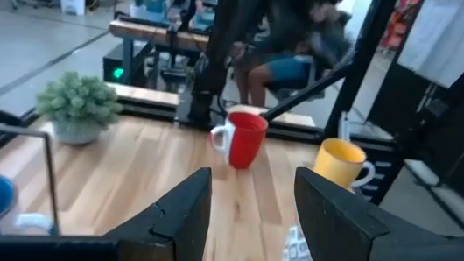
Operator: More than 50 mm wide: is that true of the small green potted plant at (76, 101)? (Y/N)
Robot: Y.
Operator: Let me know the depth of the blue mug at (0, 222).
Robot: I'd estimate 248 mm.
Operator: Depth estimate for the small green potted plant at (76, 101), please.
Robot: The small green potted plant at (76, 101) sits about 515 mm away.
